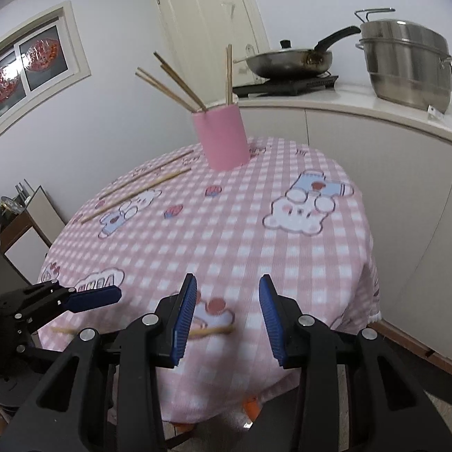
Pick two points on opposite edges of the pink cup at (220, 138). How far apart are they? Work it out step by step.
Real size ~ 7.7 cm
Edges: (201, 144), (245, 132)
Size in pixels = sqrt((245 - 201)**2 + (144 - 132)**2) = 46 px
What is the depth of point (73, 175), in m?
1.308
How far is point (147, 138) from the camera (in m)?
1.583
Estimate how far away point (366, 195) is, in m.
0.440
